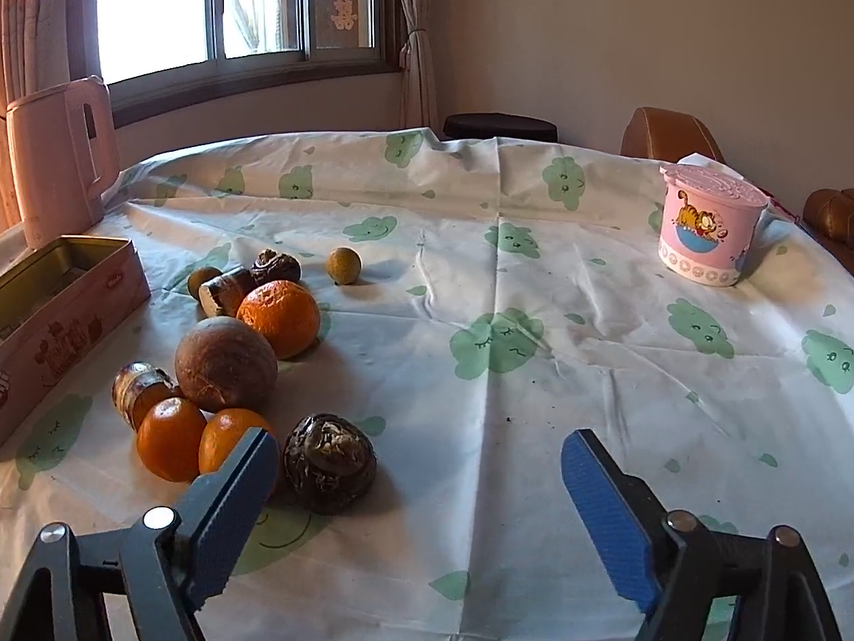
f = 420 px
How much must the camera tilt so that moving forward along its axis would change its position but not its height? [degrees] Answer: 35
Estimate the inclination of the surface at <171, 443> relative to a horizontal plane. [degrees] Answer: 46
